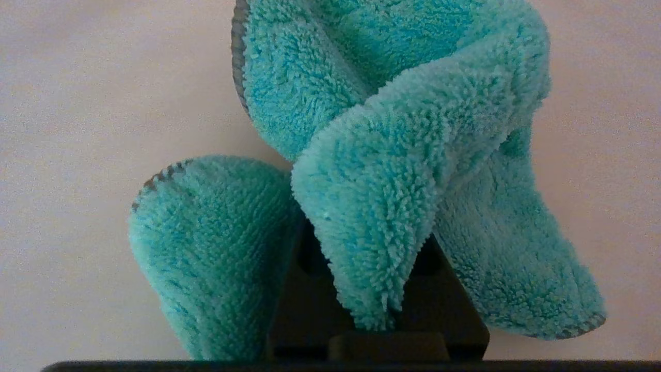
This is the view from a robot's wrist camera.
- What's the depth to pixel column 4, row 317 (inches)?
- 4.6 in.
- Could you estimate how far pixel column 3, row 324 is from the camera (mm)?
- 116 mm.
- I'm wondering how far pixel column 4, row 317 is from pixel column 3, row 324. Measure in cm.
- 0.2 cm.
